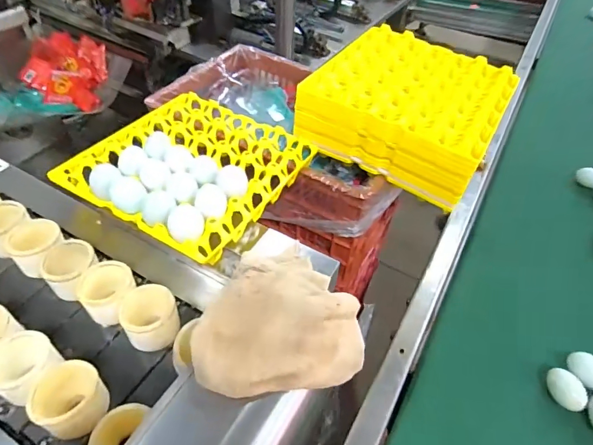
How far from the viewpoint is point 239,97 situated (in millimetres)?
912

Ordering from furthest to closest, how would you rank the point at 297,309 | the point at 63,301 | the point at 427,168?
1. the point at 427,168
2. the point at 63,301
3. the point at 297,309

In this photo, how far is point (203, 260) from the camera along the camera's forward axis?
1.637 feet

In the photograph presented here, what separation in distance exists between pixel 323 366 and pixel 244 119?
47.0 centimetres

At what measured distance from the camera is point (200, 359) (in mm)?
359

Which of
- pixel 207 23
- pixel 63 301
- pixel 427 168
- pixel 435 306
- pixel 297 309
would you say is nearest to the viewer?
pixel 297 309

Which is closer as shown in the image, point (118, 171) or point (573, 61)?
point (118, 171)

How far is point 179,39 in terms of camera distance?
1.572m

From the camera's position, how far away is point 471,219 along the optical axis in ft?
2.644

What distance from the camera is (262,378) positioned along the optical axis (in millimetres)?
362

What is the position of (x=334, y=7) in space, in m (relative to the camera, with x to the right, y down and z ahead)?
(0.167, -0.938, 1.757)

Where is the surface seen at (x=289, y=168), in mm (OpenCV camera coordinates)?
(-11, -85, 633)

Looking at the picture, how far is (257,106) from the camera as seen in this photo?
0.861 metres

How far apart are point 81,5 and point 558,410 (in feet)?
6.254

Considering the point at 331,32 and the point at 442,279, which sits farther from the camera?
the point at 331,32

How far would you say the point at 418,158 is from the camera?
1.938 feet

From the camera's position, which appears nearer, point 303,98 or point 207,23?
point 303,98

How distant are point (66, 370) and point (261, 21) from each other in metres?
1.541

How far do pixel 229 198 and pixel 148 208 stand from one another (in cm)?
10.3

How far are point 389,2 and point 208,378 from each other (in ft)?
7.107

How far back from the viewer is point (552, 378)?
1.873ft

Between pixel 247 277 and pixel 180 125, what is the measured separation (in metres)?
0.373

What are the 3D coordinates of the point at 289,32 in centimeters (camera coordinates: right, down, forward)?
(-2.3, -60.3, 128.3)
